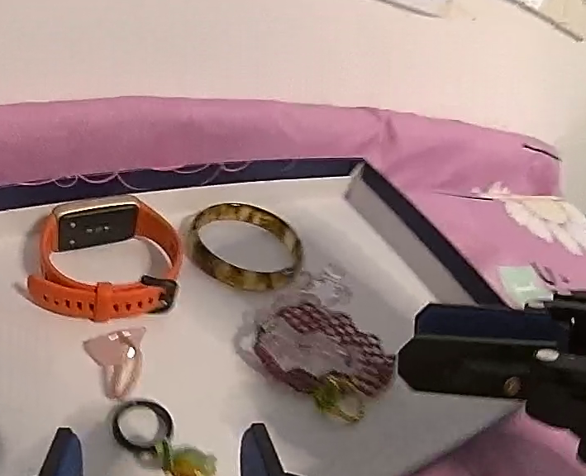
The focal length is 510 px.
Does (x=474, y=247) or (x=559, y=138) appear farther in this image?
(x=559, y=138)

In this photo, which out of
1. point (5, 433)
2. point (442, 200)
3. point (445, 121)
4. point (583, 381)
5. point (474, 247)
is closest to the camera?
point (583, 381)

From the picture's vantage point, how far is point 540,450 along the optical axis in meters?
0.227

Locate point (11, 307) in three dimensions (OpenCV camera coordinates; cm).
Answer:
(-11.7, 2.7, 18.7)

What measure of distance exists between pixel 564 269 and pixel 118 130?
1.197 feet

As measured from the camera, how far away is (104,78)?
0.290 meters

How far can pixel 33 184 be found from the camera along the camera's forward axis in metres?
0.217

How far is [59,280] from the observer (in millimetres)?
192

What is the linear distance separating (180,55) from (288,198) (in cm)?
11.5

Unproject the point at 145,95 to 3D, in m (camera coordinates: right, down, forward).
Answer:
(-0.090, -0.094, 0.312)

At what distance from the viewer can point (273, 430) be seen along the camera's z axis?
0.187 m

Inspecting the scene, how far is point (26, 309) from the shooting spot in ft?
0.625

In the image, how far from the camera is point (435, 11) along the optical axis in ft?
1.306

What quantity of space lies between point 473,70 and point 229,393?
1.354 ft

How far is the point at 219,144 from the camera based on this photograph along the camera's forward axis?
334mm

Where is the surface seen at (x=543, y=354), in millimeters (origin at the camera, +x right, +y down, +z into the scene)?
(77, 31, 137)

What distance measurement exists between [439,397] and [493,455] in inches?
1.58

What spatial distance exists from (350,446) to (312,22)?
283 mm

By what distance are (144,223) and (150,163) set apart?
0.272ft

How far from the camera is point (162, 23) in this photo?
29.1 cm

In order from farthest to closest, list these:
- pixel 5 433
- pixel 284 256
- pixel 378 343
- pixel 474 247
1. pixel 474 247
2. pixel 284 256
3. pixel 378 343
4. pixel 5 433

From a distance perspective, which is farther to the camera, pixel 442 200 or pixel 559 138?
pixel 559 138
